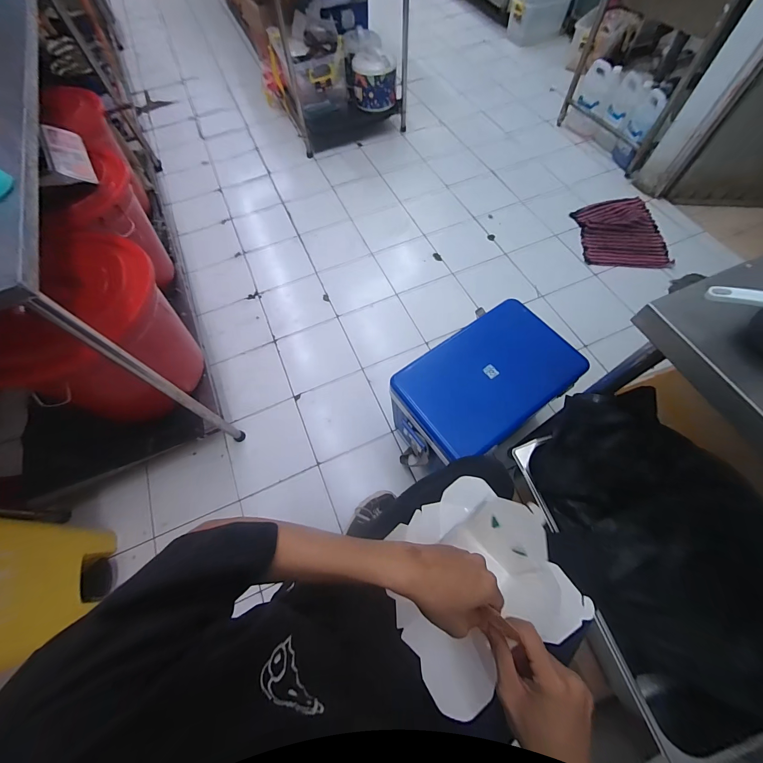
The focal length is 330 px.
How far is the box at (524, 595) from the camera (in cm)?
45.0
